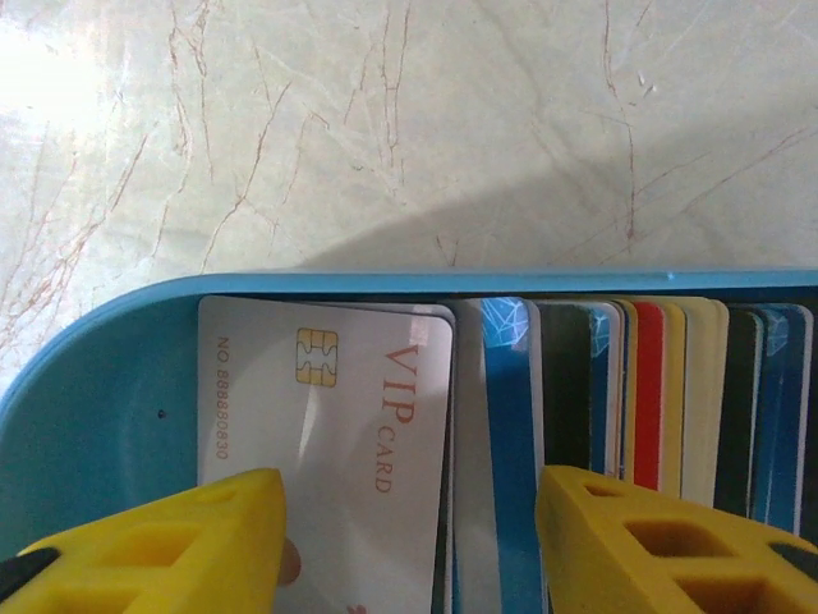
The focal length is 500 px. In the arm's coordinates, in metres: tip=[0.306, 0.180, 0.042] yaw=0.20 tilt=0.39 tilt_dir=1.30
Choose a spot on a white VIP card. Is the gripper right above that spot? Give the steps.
White VIP card: pixel (330, 395)
Going straight down, the gripper lands at: (405, 483)
Offset right in the image: about -0.014 m
Offset up in the image: about 0.017 m
Image right, in the arm's axes = (cos(yaw), sin(yaw)) = (cos(0.20), sin(0.20)) = (0.980, 0.199)
Image up, in the arm's axes = (-sin(yaw), cos(yaw)) = (-0.199, 0.980)
Move = offset right * image right + offset up * image up = -0.014 * (0.980, 0.199) + 0.017 * (-0.199, 0.980) = (-0.017, 0.014) m
New position = tip + move = (0.306, 0.180) + (-0.017, 0.014) = (0.289, 0.194) m
Length of the move = sqrt((-0.017)^2 + 0.014^2) = 0.022 m
Lined up (within 0.02 m)? 0.022 >= 0.02, so no
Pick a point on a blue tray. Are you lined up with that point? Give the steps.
Blue tray: pixel (90, 450)
Going straight down, the gripper lands at: (405, 483)
Offset right in the image: about -0.061 m
Offset up in the image: about 0.008 m
Image right, in the arm's axes = (cos(yaw), sin(yaw)) = (cos(0.20), sin(0.20)) = (0.980, 0.199)
Image up, in the arm's axes = (-sin(yaw), cos(yaw)) = (-0.199, 0.980)
Move = offset right * image right + offset up * image up = -0.061 * (0.980, 0.199) + 0.008 * (-0.199, 0.980) = (-0.061, -0.004) m
New position = tip + move = (0.306, 0.180) + (-0.061, -0.004) = (0.245, 0.176) m
Length of the move = sqrt((-0.061)^2 + (-0.004)^2) = 0.061 m
Lined up (within 0.02 m)? 0.061 >= 0.02, so no
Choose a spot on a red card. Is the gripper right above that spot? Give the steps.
Red card: pixel (652, 316)
Going straight down, the gripper lands at: (405, 483)
Offset right in the image: about 0.046 m
Offset up in the image: about 0.032 m
Image right, in the arm's axes = (cos(yaw), sin(yaw)) = (cos(0.20), sin(0.20)) = (0.980, 0.199)
Image up, in the arm's axes = (-sin(yaw), cos(yaw)) = (-0.199, 0.980)
Move = offset right * image right + offset up * image up = 0.046 * (0.980, 0.199) + 0.032 * (-0.199, 0.980) = (0.039, 0.041) m
New position = tip + move = (0.306, 0.180) + (0.039, 0.041) = (0.345, 0.221) m
Length of the move = sqrt(0.039^2 + 0.041^2) = 0.057 m
Lined up (within 0.02 m)? 0.057 >= 0.02, so no
